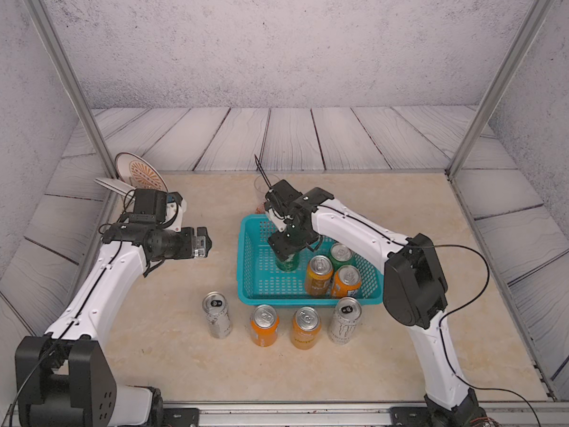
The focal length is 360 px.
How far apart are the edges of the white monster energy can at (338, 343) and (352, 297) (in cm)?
12.8
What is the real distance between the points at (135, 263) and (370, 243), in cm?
38.0
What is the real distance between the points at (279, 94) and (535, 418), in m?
0.95
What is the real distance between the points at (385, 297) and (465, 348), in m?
0.44
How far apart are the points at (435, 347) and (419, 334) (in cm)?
4.6
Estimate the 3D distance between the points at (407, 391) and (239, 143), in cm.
82.3
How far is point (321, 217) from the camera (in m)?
0.67
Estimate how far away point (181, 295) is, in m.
0.95
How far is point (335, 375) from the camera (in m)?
0.82
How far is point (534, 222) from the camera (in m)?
0.91
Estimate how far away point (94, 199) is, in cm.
113.7
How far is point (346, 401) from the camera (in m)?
0.78
